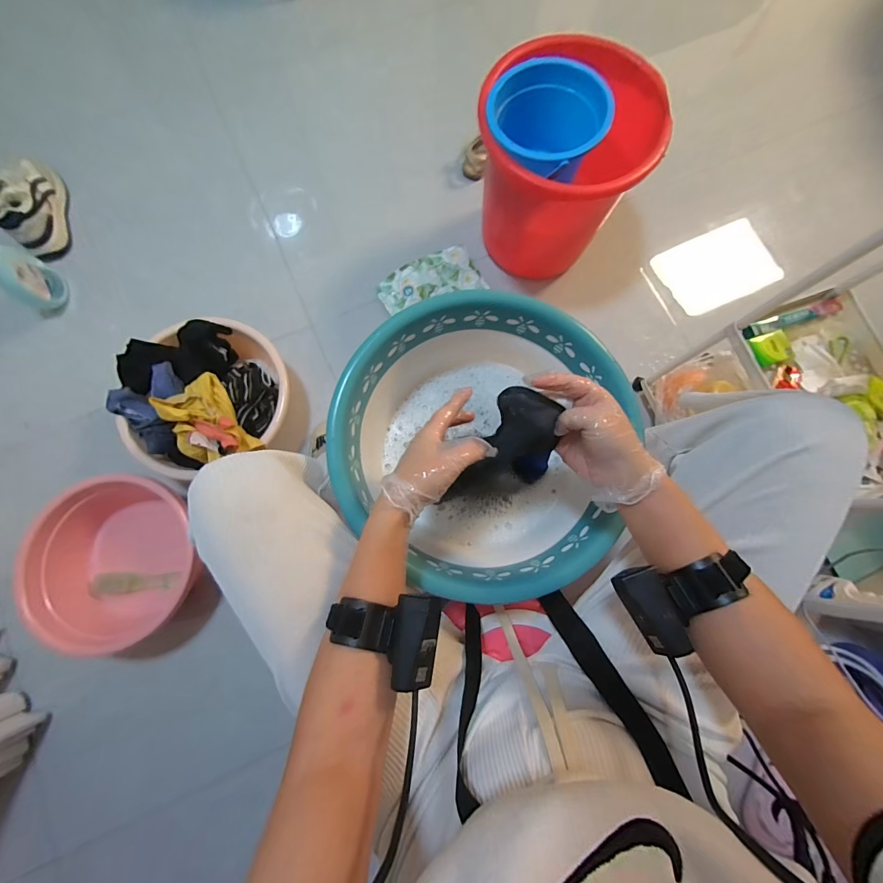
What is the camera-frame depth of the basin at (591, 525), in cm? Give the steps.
Opposite edges: (328, 435), (642, 435)
Physical size across the view ~ 41.9 cm
Size in pixels = 642 - 328 = 314 px
Focal length ~ 370 px
Distance = focal length * physical size / size in pixels = 370 * 41.9 / 314 = 49.4 cm
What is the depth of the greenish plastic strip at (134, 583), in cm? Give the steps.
Opposite edges: (89, 587), (178, 576)
Physical size across the view ~ 17.8 cm
Size in pixels = sqrt((178 - 89)**2 + (587 - 576)**2) = 90 px
Distance = focal length * physical size / size in pixels = 370 * 17.8 / 90 = 73.2 cm
